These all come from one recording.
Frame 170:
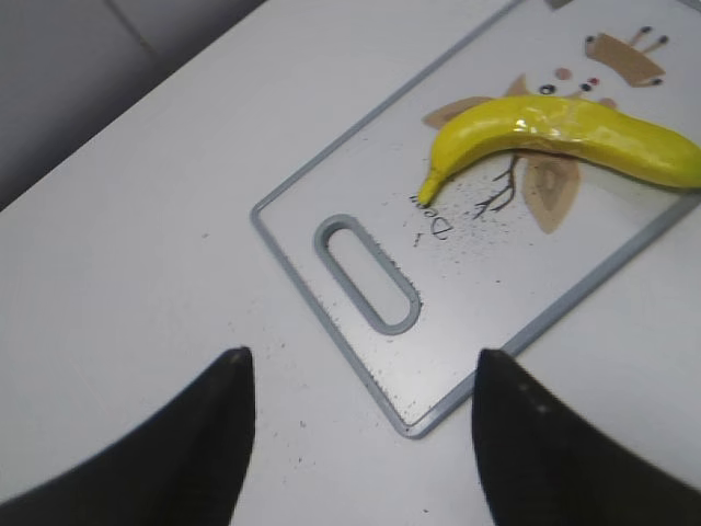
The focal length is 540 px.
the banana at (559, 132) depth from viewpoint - 36.7 centimetres
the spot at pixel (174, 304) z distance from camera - 44.9 centimetres
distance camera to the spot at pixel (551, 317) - 34.8 centimetres
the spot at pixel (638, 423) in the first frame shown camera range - 31.6 centimetres
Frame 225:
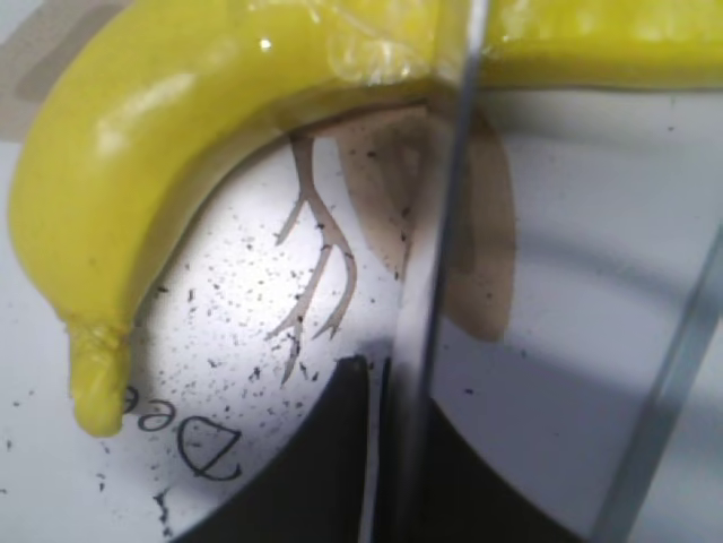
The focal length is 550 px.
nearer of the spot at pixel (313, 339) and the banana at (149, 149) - the banana at (149, 149)
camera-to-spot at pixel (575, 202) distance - 13.0 centimetres
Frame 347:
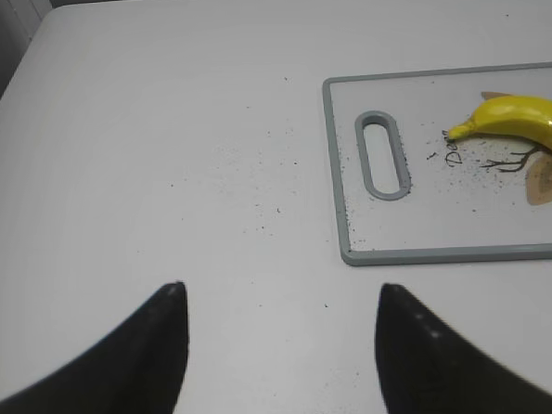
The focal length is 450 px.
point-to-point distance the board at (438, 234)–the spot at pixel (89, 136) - 36.1 centimetres
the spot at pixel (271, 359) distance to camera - 33.2 centimetres
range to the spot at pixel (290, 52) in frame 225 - 10.0 centimetres
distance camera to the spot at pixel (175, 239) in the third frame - 39.9 centimetres
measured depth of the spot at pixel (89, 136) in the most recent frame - 48.3 centimetres
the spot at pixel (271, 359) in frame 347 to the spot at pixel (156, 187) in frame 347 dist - 19.9 centimetres
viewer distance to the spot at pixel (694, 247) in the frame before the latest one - 13.1 centimetres
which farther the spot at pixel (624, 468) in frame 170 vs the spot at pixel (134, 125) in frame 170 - the spot at pixel (134, 125) in frame 170
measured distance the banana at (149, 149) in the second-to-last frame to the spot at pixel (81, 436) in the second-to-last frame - 7.8 centimetres
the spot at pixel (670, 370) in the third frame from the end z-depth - 32.1 centimetres
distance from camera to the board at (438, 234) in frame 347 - 37.6 centimetres
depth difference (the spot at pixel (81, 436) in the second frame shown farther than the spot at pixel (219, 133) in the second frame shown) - 3.1 centimetres
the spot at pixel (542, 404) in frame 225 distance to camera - 13.2 centimetres
